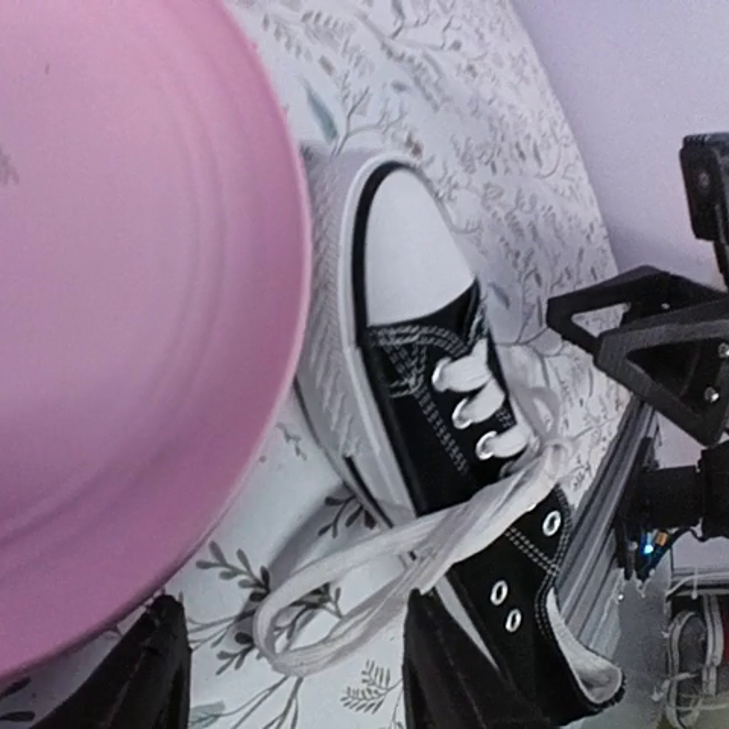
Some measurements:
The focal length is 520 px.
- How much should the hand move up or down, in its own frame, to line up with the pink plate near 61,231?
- 2.6 inches up
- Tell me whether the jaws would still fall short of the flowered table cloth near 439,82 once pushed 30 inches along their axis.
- no
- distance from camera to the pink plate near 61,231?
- 4.3 inches
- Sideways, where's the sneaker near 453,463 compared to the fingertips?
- 1.9 inches to the right
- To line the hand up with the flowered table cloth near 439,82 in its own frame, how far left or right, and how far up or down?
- 3.5 inches to the right / 4.7 inches up
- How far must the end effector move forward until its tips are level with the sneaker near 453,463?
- 2.4 inches
